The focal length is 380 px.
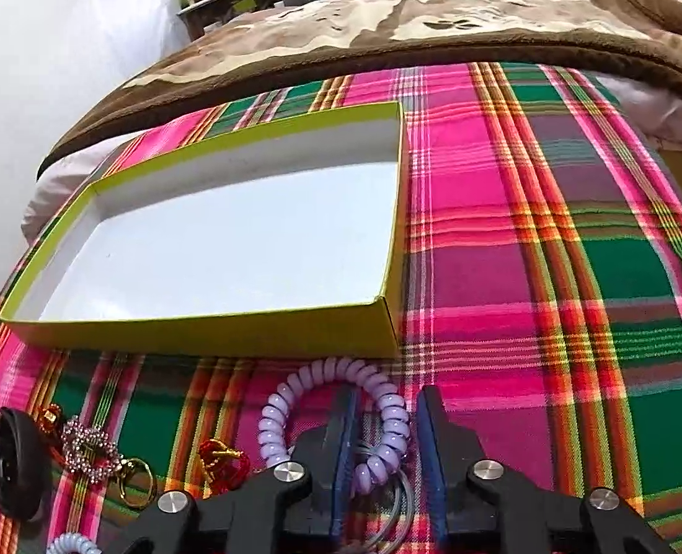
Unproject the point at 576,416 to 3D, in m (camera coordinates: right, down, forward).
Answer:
(0.077, 0.045, 0.102)

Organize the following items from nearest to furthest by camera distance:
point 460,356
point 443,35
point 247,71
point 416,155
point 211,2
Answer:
1. point 460,356
2. point 416,155
3. point 247,71
4. point 443,35
5. point 211,2

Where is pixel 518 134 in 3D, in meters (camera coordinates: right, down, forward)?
(0.110, -0.093, 0.213)

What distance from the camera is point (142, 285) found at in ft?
0.678

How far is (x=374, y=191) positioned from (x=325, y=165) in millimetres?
47

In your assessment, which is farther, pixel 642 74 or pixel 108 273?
pixel 642 74

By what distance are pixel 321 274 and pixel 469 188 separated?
0.090 metres

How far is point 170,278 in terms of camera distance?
202 mm

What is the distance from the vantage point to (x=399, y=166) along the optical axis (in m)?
0.167

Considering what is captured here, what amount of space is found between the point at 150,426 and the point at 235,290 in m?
0.076

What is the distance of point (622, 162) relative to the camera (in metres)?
0.174

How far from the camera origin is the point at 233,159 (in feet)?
0.826

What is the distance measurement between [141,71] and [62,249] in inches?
79.22

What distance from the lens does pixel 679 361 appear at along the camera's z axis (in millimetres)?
98

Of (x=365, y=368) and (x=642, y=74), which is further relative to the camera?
(x=642, y=74)

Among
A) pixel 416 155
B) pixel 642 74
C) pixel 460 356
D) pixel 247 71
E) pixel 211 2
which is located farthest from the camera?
pixel 211 2

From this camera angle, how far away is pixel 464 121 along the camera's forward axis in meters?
0.235

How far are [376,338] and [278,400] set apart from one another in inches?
1.62

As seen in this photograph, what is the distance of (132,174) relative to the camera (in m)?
0.274

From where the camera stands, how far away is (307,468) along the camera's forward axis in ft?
0.249

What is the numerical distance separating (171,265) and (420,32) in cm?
72.3

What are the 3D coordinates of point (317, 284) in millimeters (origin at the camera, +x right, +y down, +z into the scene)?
(-11, 3, 169)

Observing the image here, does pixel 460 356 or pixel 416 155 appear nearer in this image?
pixel 460 356
